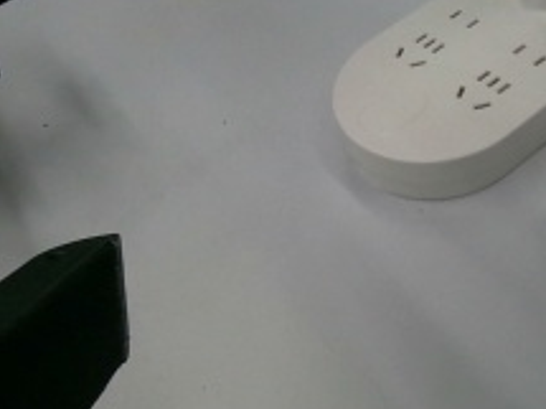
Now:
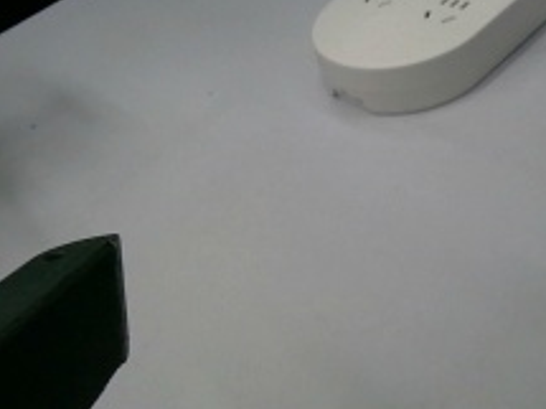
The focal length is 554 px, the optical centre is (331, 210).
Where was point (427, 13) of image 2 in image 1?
[461, 91]
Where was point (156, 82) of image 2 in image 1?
[170, 92]
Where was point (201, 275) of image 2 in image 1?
[190, 355]
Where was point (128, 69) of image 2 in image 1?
[143, 67]
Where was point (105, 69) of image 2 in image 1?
[120, 61]
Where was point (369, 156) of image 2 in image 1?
[375, 246]
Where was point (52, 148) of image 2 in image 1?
[59, 156]
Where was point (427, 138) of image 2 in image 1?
[439, 237]
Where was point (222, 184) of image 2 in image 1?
[222, 245]
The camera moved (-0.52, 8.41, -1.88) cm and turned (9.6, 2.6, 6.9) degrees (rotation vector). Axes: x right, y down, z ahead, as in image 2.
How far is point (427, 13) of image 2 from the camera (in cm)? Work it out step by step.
Same point in image 1: (461, 91)
Lens distortion: small
Without the rotation = (461, 91) rotated by (-9.6, -2.6, -6.9) degrees = (423, 173)
Disparity in y = 173 - 13 = 160 px
Pixels from centre = 173 - 210 = -37 px
Depth = (focal length * move down - pixels from centre * move ahead) / disparity = (554 * 8.41 - (-37) * (-1.88)) / 160 = (4659.14 - 69.56) / 160 = 4589.58 / 160 = 28.7 cm
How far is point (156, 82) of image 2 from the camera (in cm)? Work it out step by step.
Same point in image 1: (170, 92)
Lens distortion: small
Without the rotation = (170, 92) rotated by (-9.6, -2.6, -6.9) degrees = (138, 207)
Disparity in y = 207 - 82 = 125 px
Pixels from centre = 207 - 210 = -3 px
Depth = (focal length * move down - pixels from centre * move ahead) / disparity = (554 * 8.41 - (-3) * (-1.88)) / 125 = (4659.14 - 5.64) / 125 = 4653.5 / 125 = 37.2 cm
